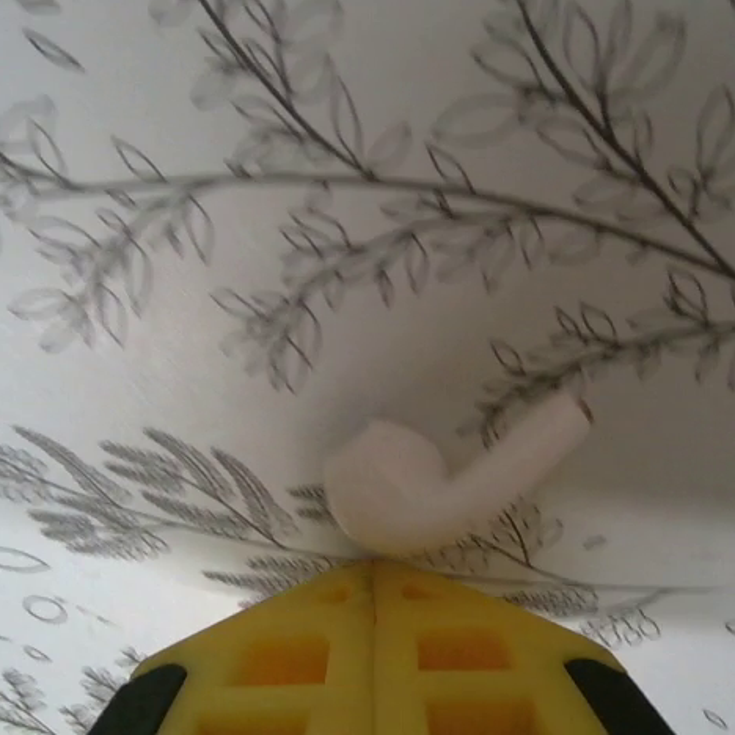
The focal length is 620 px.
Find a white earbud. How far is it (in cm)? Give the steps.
Location: (394, 498)
Endpoints: (327, 497), (557, 463)
Apparent size = √((557 - 327)² + (497 - 463)²) = 232 px
Actual size ≈ 3.1 cm
Distance = focal length × actual size / apparent size = 620 × 3.1 / 232 = 8.3 cm
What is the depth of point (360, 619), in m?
0.072
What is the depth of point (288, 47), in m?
0.062
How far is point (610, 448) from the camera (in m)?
0.080
